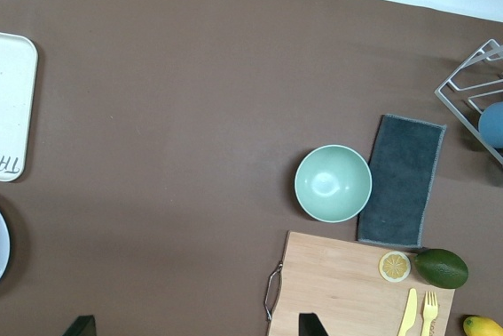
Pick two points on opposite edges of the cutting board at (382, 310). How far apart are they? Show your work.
Real size: about 32.4 cm
Opposite edges: (278, 291), (446, 323)
Apparent size = sqrt((446 - 278)^2 + (323 - 291)^2) = 171 px
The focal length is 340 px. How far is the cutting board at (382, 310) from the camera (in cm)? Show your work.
Distance from the camera = focal length * real size / apparent size = 340 * 32.4 / 171 = 64.4 cm
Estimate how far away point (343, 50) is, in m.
0.623
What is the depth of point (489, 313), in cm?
64.7
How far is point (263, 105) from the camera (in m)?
0.628
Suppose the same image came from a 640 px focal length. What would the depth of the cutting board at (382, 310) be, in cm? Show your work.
Distance from the camera = focal length * real size / apparent size = 640 * 32.4 / 171 = 121.3 cm
